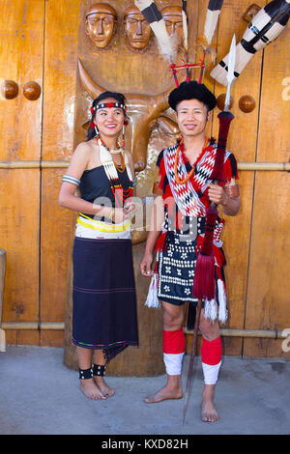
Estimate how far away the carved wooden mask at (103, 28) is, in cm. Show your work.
Opposite edges: (101, 2), (101, 49)
Real span ≈ 24.9 cm
Span in pixels = 49 - 2 = 47 px
Focal length ≈ 420 px
Distance from the camera = focal length · real span / span in pixels = 420 · 24.9 / 47 = 222.5 cm
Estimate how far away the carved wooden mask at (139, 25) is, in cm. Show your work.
Opposite edges: (132, 6), (143, 50)
Real span ≈ 24.5 cm
Span in pixels = √((143 - 132)² + (50 - 6)²) = 45 px
Distance from the camera = focal length · real span / span in pixels = 420 · 24.5 / 45 = 228.7 cm
